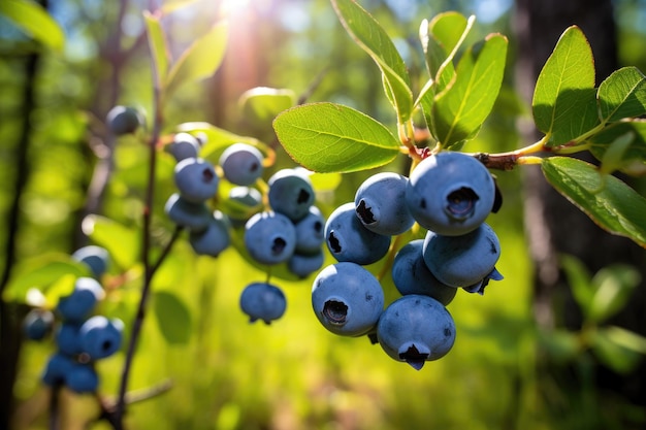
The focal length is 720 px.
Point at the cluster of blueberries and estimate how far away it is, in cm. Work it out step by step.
Location: (417, 263)
Edge pixels: (359, 335), (473, 158)
Apparent size = sqrt((473 - 359)**2 + (335 - 158)**2) = 211 px
True size ~ 3.5 cm
Depth = focal length * true size / apparent size = 720 * 3.5 / 211 = 11.9 cm
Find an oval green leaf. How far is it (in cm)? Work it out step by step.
Location: (334, 138)
Edge pixels: (273, 127), (398, 150)
Apparent size = sqrt((398 - 273)**2 + (150 - 127)**2) = 127 px
True size ~ 2.2 cm
Depth = focal length * true size / apparent size = 720 * 2.2 / 127 = 12.5 cm
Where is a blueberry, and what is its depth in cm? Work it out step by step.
Location: (450, 193)
Edge pixels: (406, 195), (494, 191)
Apparent size = sqrt((494 - 406)**2 + (195 - 191)**2) = 88 px
True size ~ 1.3 cm
Depth = focal length * true size / apparent size = 720 * 1.3 / 88 = 10.6 cm
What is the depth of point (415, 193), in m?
0.110
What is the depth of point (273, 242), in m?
0.154
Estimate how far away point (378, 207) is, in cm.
11.8
